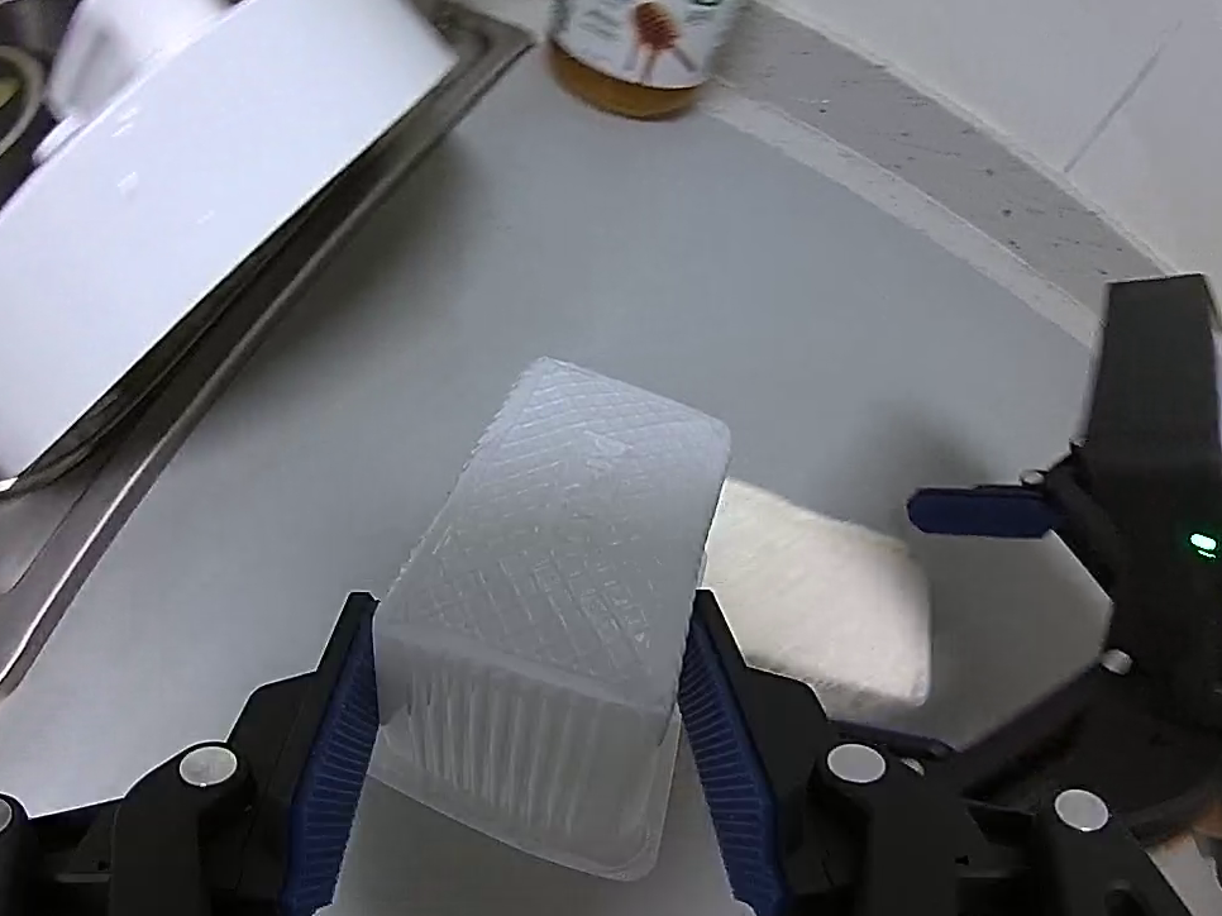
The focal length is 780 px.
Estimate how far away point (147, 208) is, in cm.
16.2
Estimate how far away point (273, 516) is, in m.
0.234
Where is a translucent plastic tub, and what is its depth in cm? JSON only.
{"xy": [533, 623], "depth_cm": 10.3}
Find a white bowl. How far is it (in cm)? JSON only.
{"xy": [125, 229], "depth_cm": 16.2}
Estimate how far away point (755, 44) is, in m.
0.390
